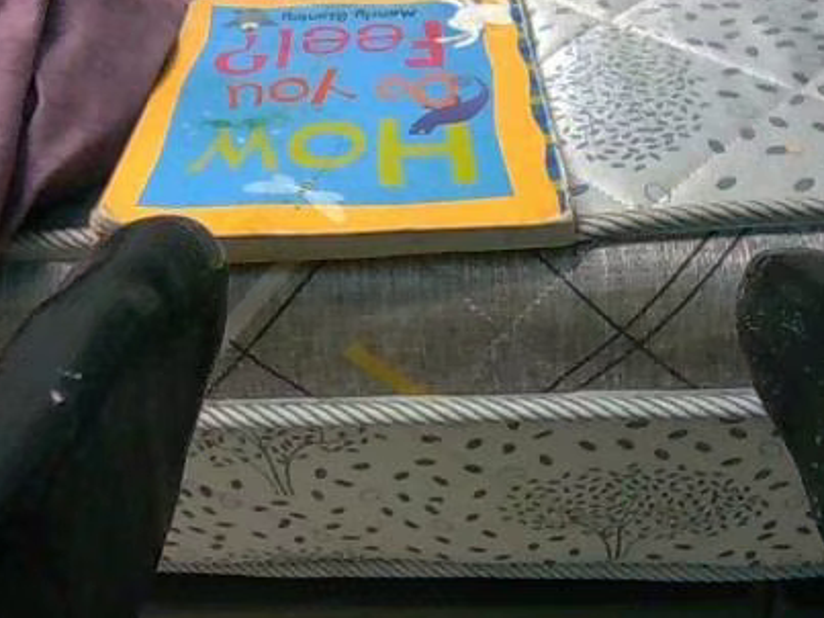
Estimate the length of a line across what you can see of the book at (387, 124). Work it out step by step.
Real size: about 16.3 cm
Endpoints: (133, 133), (548, 119)
Size in the image = sqrt((548 - 133)^2 + (133 - 119)^2) = 415 px
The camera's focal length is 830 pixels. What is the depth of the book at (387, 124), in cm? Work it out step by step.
Depth = focal length * real size / size in the image = 830 * 16.3 / 415 = 32.6 cm
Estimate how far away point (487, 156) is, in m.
0.31
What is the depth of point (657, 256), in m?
0.29
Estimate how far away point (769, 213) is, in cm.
28.6
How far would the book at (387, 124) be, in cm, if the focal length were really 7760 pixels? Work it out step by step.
Depth = focal length * real size / size in the image = 7760 * 16.3 / 415 = 304.8 cm
